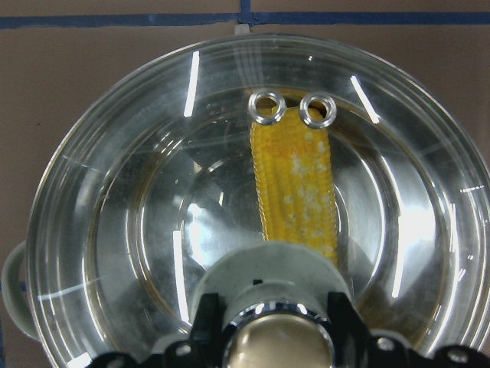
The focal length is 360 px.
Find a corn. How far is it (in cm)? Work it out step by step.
Location: (289, 151)
Endpoints: (257, 191), (332, 183)
Apparent size = √((332 − 257)² + (191 − 183)²) = 75 px
Real size ≈ 4.9 cm
Distance from the camera = focal length × real size ÷ apparent size = 360 × 4.9 ÷ 75 = 23.5 cm
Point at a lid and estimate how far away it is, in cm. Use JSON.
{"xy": [147, 197], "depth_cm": 26.8}
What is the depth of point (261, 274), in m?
0.148
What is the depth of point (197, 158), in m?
0.274
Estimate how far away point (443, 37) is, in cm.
29.7
